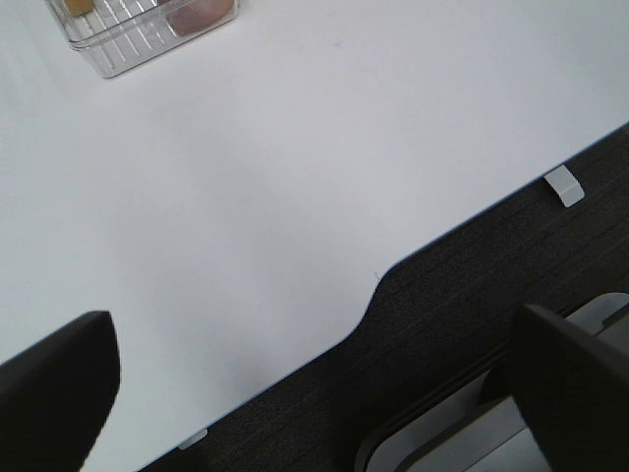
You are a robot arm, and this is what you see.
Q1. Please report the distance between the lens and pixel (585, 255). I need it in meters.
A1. It's 1.033m away.

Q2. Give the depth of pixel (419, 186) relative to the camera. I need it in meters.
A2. Around 0.357m.

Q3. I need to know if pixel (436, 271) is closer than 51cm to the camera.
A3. no

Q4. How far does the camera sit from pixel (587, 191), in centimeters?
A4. Roughly 107.7cm.

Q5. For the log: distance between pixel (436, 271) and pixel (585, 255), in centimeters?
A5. About 32.0cm, straight-line.

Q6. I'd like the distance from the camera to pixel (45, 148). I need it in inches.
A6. Looks like 14.2in.

